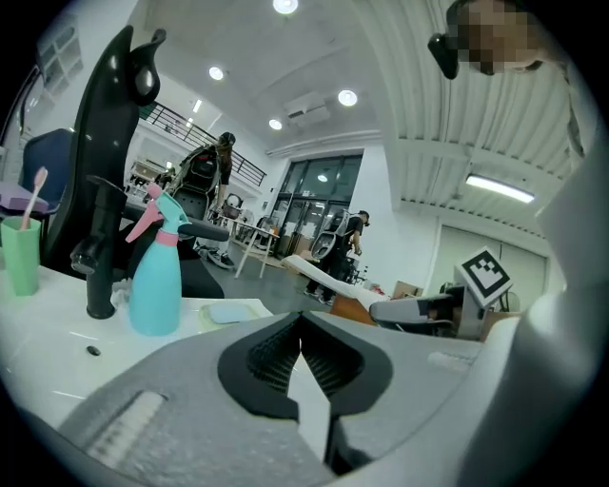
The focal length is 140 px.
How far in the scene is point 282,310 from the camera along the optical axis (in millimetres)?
1406

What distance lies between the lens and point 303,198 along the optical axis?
5079 millimetres

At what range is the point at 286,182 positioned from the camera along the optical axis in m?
5.766

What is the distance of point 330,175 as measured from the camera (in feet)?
15.407

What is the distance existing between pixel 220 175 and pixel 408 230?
3728mm

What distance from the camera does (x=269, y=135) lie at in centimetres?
524.7

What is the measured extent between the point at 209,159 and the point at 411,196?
373.7 cm

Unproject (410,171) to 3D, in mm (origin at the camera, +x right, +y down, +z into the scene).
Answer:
(1960, -1251, 2058)

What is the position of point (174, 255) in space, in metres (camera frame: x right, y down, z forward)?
(-0.180, 0.020, 0.166)

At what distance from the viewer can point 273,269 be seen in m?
3.192

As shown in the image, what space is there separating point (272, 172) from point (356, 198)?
13.175ft

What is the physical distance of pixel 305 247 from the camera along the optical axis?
15.186 feet

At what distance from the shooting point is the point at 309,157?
519.2cm

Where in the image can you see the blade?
(309, 400)

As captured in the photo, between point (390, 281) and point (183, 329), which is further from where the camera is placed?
point (390, 281)

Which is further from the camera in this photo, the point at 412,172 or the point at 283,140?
the point at 283,140

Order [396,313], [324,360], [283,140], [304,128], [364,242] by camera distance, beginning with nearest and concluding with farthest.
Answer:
[324,360] < [396,313] < [364,242] < [304,128] < [283,140]

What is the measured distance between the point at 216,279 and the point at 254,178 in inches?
214.08
